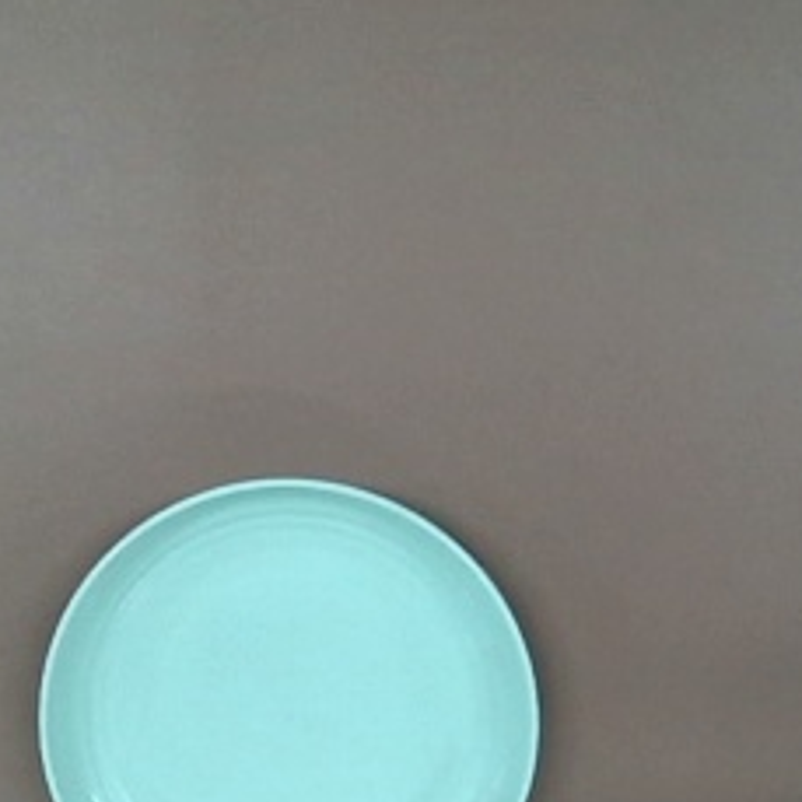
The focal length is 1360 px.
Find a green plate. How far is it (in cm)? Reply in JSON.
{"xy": [292, 684], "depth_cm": 55.7}
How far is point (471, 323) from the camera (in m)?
0.539
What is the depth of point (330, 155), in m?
0.532
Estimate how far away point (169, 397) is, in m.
0.547
